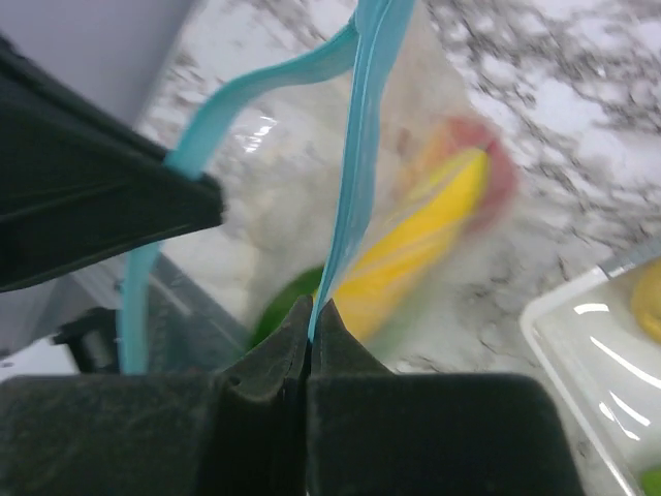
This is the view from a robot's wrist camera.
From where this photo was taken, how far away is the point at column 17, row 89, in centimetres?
11.4 centimetres

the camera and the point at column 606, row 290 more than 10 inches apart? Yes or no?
Yes

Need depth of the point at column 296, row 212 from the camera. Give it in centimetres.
45.3 centimetres

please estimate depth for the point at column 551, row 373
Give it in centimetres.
27.4 centimetres

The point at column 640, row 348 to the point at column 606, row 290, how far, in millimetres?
50 millimetres

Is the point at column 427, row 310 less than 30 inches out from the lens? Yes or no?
Yes

